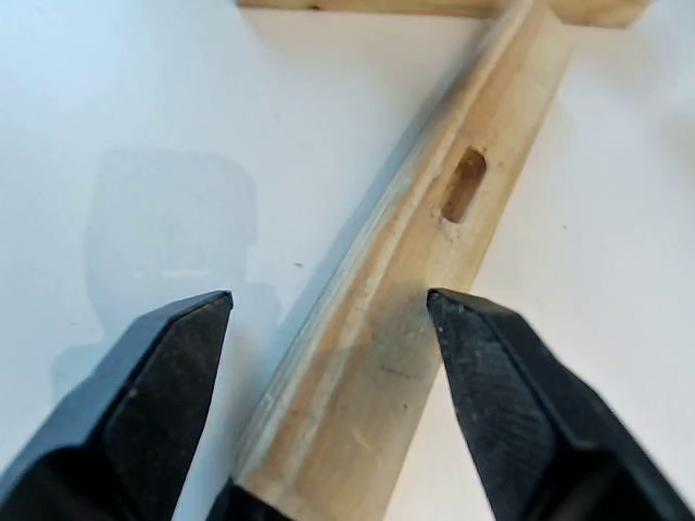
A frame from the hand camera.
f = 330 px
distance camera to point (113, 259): 10 cm
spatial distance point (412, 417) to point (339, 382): 3 cm
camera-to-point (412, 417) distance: 10 cm
